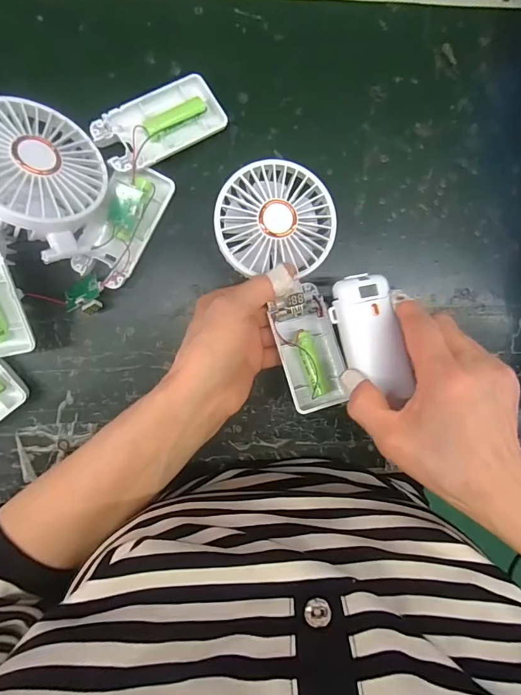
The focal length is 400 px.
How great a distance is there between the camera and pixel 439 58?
318 mm

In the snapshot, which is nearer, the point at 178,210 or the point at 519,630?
the point at 519,630

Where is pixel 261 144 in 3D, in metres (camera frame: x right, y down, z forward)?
(0.001, -0.164, 0.311)

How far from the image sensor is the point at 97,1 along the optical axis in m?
0.288

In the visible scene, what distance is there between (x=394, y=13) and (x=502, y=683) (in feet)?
1.457

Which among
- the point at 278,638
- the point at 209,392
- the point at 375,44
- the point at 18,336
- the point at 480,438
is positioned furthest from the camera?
the point at 375,44

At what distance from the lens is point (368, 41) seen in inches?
12.07

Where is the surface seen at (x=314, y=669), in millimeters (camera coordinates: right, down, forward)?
(22, 133, 172)

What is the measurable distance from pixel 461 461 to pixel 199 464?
0.204 metres

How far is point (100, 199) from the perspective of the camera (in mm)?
271

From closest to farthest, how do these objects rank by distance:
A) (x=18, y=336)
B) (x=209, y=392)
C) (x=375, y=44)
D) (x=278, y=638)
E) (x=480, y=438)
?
(x=278, y=638)
(x=480, y=438)
(x=209, y=392)
(x=18, y=336)
(x=375, y=44)

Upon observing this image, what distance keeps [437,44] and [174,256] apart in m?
0.286

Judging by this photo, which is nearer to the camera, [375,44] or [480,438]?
[480,438]

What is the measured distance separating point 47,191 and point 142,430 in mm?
161

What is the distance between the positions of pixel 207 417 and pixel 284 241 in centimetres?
13.1

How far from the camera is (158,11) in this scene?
0.292 m

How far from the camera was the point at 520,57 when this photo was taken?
1.070ft

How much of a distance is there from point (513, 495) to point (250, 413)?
19.0 centimetres

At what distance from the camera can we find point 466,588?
210 mm

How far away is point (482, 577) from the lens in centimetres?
21.5

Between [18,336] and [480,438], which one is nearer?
[480,438]

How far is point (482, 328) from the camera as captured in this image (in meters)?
0.346

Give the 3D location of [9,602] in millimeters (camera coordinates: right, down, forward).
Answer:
(-148, 150, 250)
